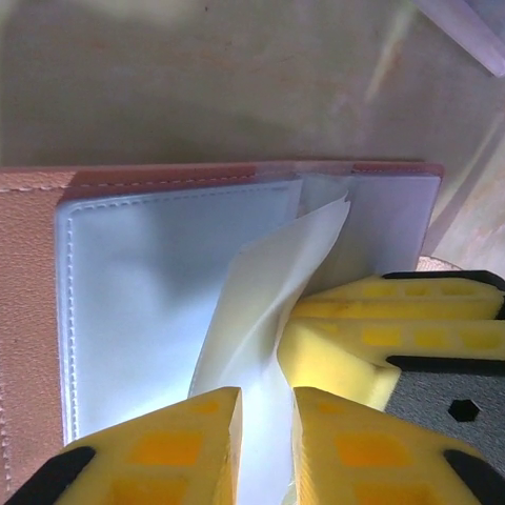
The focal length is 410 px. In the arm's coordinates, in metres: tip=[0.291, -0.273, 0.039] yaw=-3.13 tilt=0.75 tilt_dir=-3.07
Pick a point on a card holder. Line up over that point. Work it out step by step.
Card holder: at (136, 305)
Where the gripper would land: (221, 344)
Error right in the image ≈ -0.018 m
Error up in the image ≈ 0.018 m
Image right, in the arm's axes = (cos(yaw), sin(yaw)) = (cos(-3.13), sin(-3.13)) = (-1.000, -0.012)
Image up, in the arm's axes = (-sin(yaw), cos(yaw)) = (0.012, -1.000)
Move = error right * image right + error up * image up = -0.018 * (-1.000, -0.012) + 0.018 * (0.012, -1.000) = (0.018, -0.018) m
New position = tip + move = (0.291, -0.273) + (0.018, -0.018) = (0.309, -0.291) m
Distance to move = sqrt(0.018^2 + (-0.018)^2) = 0.025 m
Lined up to begin with (within 0.02 m)? 0.025 >= 0.02, so no
